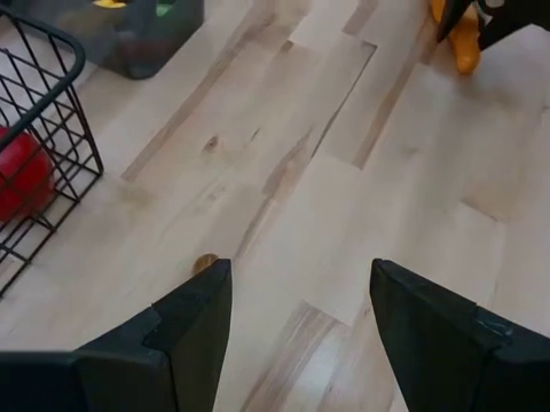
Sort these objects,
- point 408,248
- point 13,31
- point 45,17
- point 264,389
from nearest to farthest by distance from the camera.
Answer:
point 264,389, point 408,248, point 45,17, point 13,31

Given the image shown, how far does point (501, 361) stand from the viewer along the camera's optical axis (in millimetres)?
55

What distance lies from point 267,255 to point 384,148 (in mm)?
149

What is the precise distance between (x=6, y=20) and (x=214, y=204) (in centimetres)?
30.9

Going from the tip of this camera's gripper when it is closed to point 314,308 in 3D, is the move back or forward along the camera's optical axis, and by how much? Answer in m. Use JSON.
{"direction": "forward", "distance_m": 0.161}

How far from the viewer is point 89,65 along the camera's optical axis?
359mm

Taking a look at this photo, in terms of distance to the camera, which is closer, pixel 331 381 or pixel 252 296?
pixel 331 381

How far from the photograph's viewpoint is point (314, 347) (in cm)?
25.9

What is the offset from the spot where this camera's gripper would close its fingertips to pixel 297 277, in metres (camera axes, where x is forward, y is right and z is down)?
(0.170, 0.008, 0.034)

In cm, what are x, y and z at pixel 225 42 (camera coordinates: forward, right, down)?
(38.5, -5.2, -17.0)

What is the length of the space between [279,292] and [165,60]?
0.823 feet

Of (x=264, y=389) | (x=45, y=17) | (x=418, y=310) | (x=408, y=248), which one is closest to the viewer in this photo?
(x=418, y=310)

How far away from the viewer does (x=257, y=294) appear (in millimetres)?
272

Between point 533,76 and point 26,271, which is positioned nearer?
point 26,271

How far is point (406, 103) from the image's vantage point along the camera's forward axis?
364mm

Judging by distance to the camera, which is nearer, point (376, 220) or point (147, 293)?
point (147, 293)

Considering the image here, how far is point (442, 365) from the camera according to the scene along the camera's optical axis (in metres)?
0.070

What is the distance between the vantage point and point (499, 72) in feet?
1.288

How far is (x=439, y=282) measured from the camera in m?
0.286

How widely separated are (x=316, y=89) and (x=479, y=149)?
16.2cm

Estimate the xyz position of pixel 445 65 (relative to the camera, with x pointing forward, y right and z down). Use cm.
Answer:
(39.2, 17.9, -14.8)

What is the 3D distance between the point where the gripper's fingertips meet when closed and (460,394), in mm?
52

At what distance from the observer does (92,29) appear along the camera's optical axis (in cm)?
31.0

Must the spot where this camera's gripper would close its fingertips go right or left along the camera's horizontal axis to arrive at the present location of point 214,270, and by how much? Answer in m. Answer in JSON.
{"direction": "left", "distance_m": 0.024}

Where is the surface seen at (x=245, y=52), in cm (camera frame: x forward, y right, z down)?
(38.1, -3.0, -15.8)

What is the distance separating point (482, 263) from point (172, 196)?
0.836 ft

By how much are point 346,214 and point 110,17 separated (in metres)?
0.243
